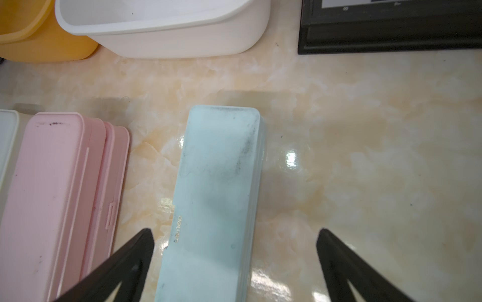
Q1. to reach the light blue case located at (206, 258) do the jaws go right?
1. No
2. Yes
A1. 1

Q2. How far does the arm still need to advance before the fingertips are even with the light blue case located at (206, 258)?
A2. 1.4 centimeters

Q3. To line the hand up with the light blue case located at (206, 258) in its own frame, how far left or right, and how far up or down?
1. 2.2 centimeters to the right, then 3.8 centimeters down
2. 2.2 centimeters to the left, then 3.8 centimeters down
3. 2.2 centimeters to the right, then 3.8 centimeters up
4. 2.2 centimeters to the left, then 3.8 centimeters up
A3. 2

